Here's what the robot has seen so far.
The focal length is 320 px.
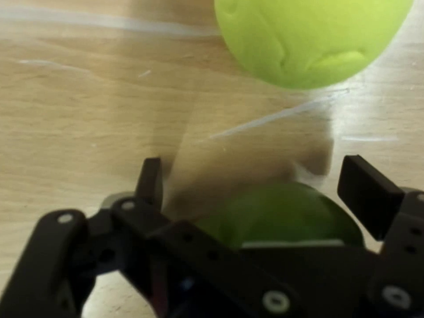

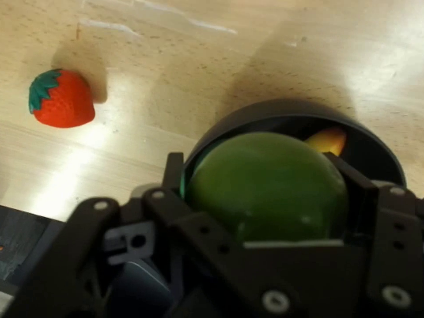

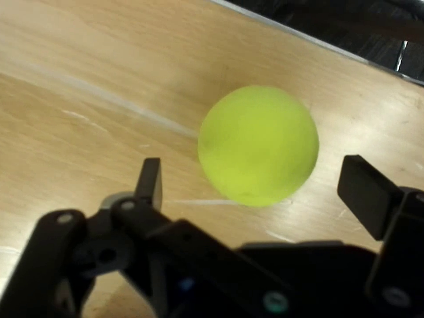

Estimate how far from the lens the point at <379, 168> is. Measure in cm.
20.3 centimeters
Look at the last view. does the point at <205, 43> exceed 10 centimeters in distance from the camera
Yes
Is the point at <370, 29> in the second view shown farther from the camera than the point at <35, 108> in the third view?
Yes
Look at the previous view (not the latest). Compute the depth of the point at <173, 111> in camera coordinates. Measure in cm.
27.7 centimeters
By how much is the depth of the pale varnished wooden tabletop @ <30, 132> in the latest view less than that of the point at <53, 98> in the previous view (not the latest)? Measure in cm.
4.6 centimeters
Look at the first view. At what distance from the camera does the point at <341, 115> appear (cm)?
15.1 centimeters
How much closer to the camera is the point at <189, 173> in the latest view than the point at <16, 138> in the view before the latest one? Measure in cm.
11.2 centimeters
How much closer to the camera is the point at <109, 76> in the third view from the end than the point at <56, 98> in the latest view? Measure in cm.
4.8 centimeters
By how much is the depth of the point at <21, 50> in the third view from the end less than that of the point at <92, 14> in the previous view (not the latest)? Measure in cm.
10.7 centimeters
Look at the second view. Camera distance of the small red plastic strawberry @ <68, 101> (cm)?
23.8 centimeters
